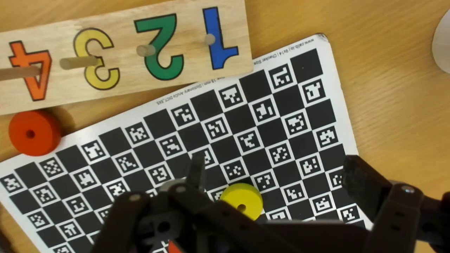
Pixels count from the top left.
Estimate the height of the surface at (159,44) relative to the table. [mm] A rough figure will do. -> Its height is 16 mm.
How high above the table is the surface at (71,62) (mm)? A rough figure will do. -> Its height is 42 mm.
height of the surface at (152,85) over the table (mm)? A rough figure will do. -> It's 17 mm up.
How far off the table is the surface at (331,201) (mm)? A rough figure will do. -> Its height is 16 mm.
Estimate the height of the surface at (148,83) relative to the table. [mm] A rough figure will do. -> It's 17 mm up.
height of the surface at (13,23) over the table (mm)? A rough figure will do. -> Its height is 0 mm.
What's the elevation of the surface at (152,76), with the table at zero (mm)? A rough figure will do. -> It's 17 mm up.
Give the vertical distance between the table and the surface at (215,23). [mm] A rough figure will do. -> It's 16 mm up.
